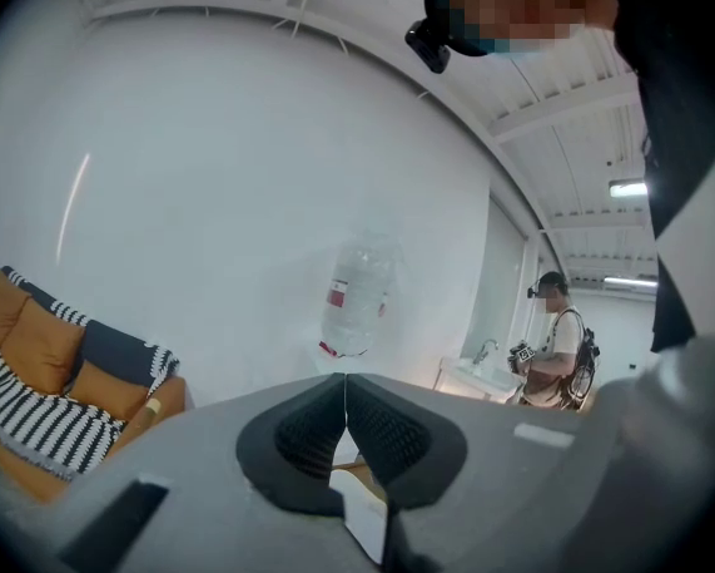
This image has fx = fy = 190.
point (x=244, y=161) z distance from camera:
67 cm.
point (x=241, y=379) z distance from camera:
75 cm.
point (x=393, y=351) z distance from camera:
110 cm.
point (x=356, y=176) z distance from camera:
91 cm.
